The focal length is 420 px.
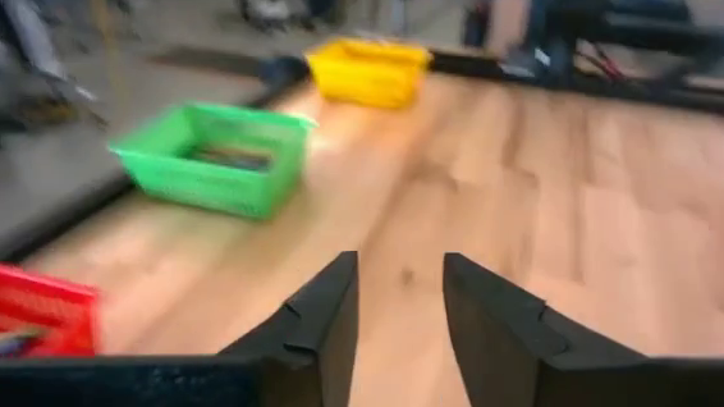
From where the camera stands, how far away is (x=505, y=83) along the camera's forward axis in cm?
64.0

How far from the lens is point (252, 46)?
358.8cm

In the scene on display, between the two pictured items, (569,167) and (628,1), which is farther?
(628,1)

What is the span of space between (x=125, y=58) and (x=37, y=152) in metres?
1.550

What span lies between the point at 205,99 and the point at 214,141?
97.64 inches

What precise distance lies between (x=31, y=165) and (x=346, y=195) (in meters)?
2.320

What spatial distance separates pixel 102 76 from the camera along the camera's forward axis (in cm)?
300.4

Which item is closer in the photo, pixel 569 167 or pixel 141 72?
pixel 569 167

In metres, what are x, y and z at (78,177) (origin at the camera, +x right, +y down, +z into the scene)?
(-1.352, -0.125, 1.967)

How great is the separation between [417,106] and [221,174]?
1.041 ft

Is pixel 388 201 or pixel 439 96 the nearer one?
pixel 388 201

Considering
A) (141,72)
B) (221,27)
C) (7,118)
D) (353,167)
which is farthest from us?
(221,27)

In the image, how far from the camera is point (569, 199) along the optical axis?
0.395m

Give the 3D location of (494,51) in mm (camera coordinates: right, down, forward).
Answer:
(235, -269, 728)

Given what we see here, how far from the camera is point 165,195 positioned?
0.384 metres

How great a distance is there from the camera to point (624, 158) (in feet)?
1.506

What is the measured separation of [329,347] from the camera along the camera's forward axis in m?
0.063

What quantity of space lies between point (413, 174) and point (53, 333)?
1.046 ft

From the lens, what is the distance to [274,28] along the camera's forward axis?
157.23 inches

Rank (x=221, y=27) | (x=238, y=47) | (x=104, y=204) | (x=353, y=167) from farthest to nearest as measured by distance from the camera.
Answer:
(x=221, y=27) → (x=238, y=47) → (x=353, y=167) → (x=104, y=204)

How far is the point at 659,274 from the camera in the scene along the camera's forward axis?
315 millimetres

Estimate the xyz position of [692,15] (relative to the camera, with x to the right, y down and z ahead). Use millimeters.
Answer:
(617, -350, 757)

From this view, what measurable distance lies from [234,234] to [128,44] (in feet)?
13.425
